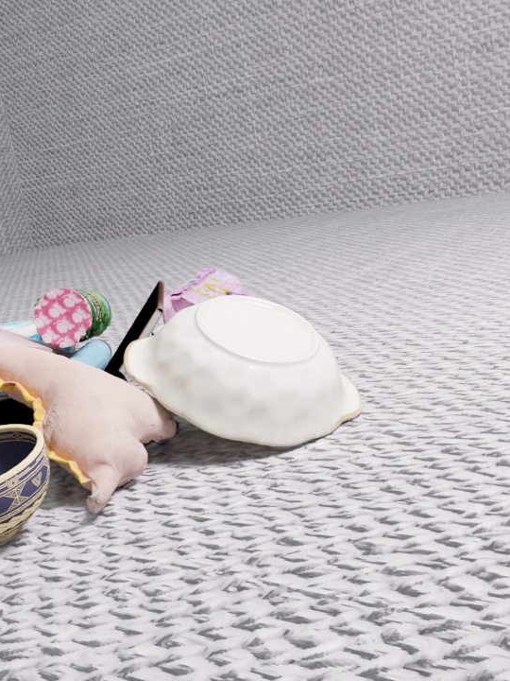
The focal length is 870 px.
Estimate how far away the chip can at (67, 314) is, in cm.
114.3
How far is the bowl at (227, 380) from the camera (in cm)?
77.0
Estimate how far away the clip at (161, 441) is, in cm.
80.9
